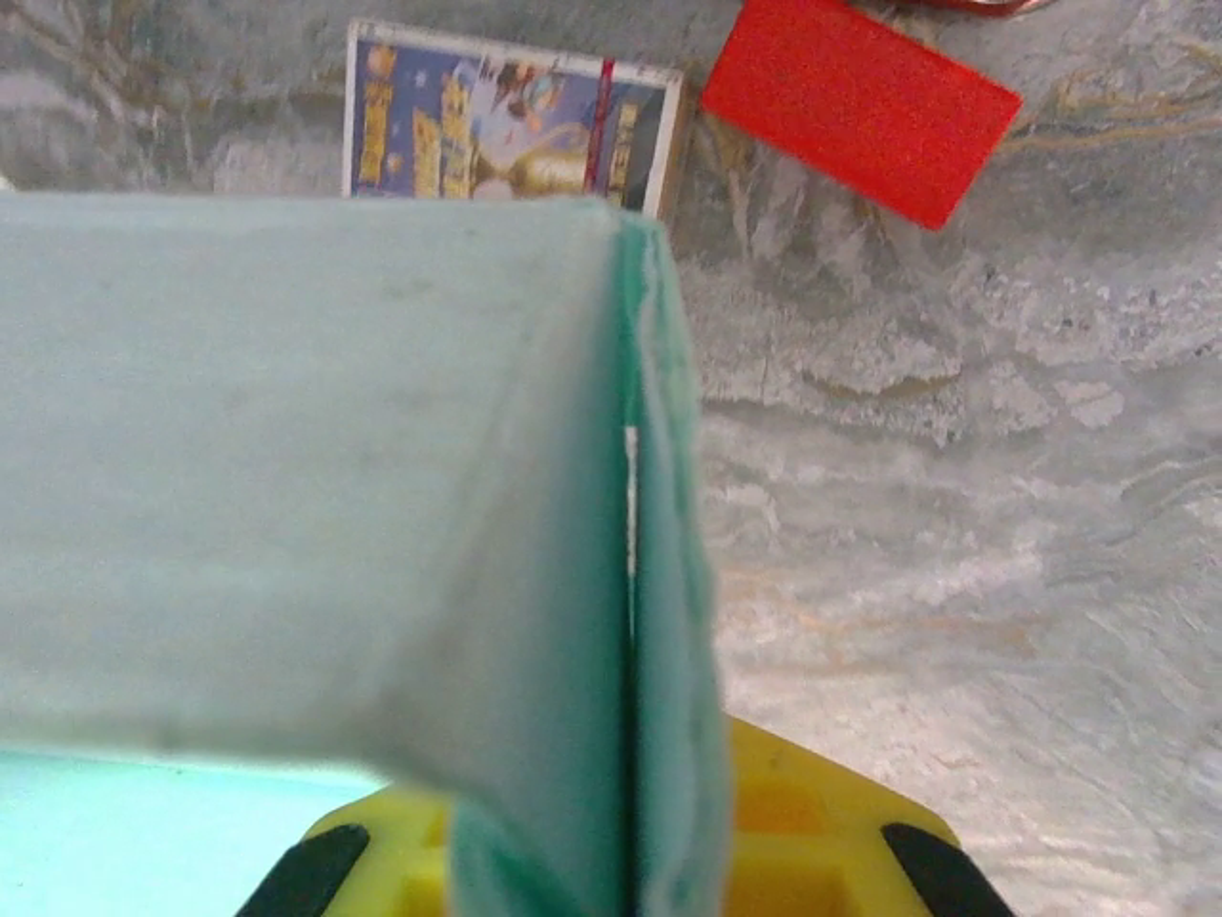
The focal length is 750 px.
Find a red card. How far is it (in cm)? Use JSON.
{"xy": [858, 106], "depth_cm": 15.4}
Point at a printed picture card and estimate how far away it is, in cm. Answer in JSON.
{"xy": [505, 136], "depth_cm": 18.6}
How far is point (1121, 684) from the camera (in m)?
0.211
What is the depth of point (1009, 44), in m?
0.168
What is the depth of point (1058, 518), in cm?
20.0
